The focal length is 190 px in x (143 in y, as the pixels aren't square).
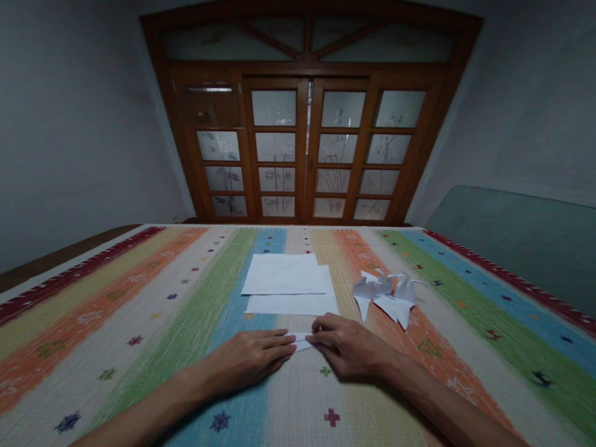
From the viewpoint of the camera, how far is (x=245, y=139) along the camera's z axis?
6.453 ft

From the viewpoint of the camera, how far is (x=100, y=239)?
0.798 m

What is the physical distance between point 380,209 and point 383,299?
2.262 metres

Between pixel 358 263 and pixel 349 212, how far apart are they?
6.243 feet

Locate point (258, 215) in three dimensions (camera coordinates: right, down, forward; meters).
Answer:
(-0.519, -0.144, 2.557)

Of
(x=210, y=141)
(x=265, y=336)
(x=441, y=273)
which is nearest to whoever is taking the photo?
(x=265, y=336)

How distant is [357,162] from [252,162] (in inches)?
44.51

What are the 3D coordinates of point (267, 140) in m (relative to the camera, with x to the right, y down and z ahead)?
(-0.310, -1.121, 1.963)

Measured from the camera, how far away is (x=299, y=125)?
1.906 metres

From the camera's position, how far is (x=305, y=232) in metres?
0.854

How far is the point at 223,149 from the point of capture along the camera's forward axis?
201.5 cm

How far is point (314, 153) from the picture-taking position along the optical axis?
2.056m

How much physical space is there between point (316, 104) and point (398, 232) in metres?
1.753

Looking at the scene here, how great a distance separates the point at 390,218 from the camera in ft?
8.789

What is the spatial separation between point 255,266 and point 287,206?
1.926 meters

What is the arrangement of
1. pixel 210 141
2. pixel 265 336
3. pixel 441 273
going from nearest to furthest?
pixel 265 336
pixel 441 273
pixel 210 141

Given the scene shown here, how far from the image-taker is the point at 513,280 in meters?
0.578

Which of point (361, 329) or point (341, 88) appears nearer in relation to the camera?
point (361, 329)

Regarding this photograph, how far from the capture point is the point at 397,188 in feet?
7.699

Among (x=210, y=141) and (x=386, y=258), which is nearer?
(x=386, y=258)

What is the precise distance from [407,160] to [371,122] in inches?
26.11

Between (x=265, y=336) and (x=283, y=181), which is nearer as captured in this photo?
(x=265, y=336)

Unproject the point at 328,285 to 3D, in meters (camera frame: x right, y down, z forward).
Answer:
(0.080, 0.219, 0.513)
